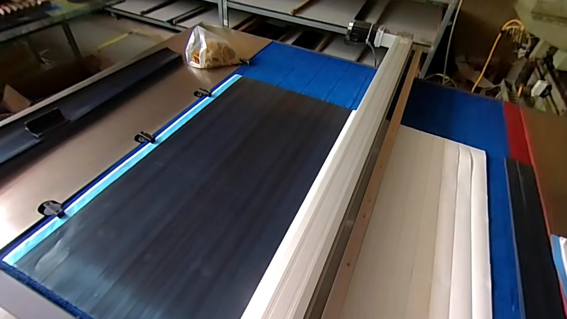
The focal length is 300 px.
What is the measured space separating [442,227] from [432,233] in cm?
4.1

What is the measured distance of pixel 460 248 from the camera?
27.92 inches

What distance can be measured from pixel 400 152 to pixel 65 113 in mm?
1017

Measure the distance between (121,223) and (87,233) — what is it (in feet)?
0.24

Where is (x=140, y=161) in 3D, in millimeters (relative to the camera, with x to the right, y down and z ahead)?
(-402, 5, 843)

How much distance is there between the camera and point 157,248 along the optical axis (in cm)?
66.5

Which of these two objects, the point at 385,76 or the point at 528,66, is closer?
the point at 385,76

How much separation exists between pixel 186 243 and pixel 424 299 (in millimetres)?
522

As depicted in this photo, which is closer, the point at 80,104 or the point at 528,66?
the point at 80,104

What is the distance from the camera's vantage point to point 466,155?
3.125 ft

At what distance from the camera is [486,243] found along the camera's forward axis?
28.57 inches

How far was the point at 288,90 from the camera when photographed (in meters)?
1.16

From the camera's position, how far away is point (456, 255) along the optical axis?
0.69 meters

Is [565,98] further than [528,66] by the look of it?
No

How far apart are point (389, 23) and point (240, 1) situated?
1275mm

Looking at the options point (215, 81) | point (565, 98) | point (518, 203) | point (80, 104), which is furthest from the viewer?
point (565, 98)

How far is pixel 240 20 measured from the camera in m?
2.70

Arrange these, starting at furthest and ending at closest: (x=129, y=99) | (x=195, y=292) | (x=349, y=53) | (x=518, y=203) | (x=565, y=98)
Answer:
(x=349, y=53) → (x=565, y=98) → (x=129, y=99) → (x=518, y=203) → (x=195, y=292)

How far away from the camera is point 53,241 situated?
0.66m

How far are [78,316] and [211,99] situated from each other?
0.73 m

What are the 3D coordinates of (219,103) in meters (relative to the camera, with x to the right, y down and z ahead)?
(-0.226, -0.197, 1.053)

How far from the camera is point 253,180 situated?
0.81 m

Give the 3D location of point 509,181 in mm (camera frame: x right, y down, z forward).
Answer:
(665, 66, 884)
